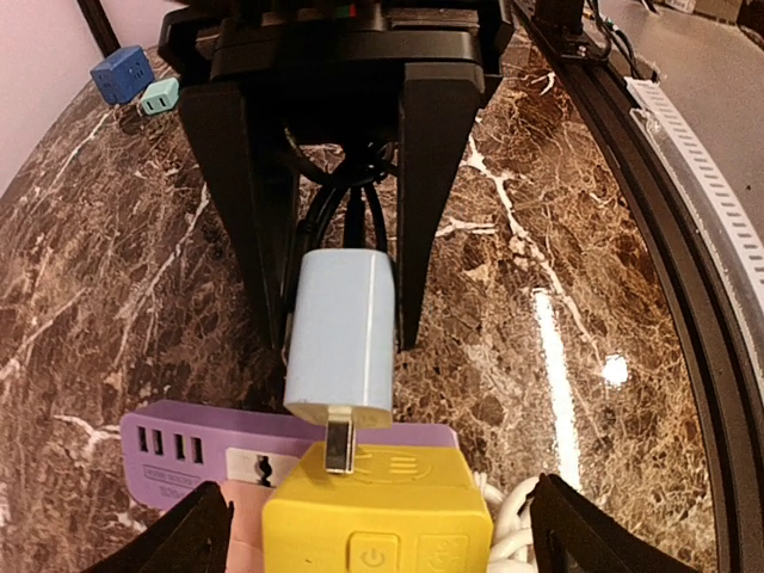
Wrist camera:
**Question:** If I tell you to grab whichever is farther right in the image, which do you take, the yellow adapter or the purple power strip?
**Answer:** the yellow adapter

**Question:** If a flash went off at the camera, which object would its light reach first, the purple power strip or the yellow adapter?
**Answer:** the yellow adapter

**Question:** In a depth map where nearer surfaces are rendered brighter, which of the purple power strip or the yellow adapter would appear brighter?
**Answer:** the yellow adapter

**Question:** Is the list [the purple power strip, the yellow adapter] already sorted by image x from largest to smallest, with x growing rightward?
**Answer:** no

